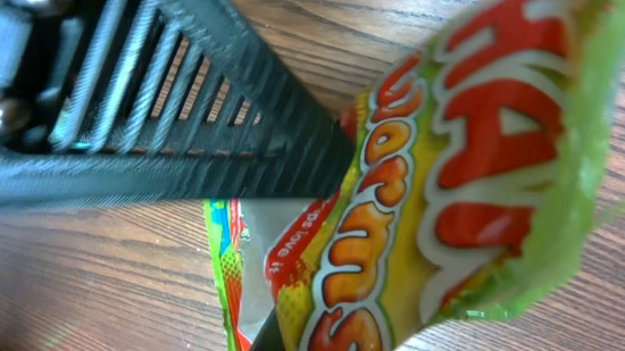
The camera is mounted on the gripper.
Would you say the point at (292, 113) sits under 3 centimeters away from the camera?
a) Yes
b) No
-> b
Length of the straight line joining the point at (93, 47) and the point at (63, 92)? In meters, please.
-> 0.009 meters
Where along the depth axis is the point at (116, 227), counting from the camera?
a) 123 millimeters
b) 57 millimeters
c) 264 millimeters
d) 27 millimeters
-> c
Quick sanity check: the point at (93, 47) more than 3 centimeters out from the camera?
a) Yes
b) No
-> a
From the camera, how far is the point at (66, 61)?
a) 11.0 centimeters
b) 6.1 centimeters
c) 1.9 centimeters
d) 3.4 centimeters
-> b
